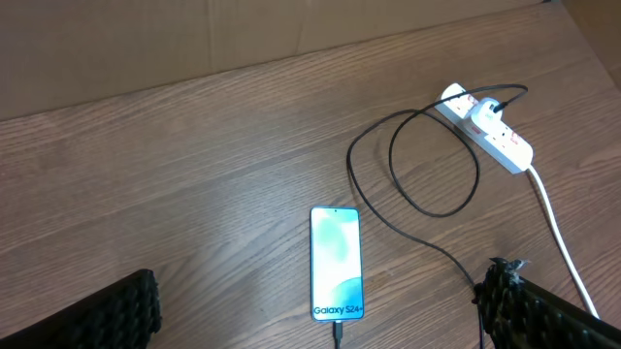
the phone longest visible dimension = 6.1 inches
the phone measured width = 2.9 inches
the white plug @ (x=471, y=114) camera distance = 21.5 inches
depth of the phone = 17.5 inches
